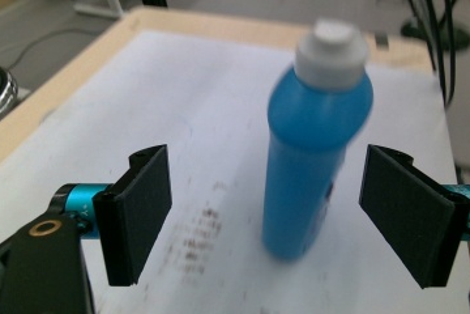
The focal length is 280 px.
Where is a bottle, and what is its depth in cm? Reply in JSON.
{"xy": [321, 98], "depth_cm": 13.4}
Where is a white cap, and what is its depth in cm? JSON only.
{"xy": [332, 49], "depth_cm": 12.6}
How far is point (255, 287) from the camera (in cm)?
24.2
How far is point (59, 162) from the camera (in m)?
0.33
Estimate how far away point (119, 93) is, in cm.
40.9
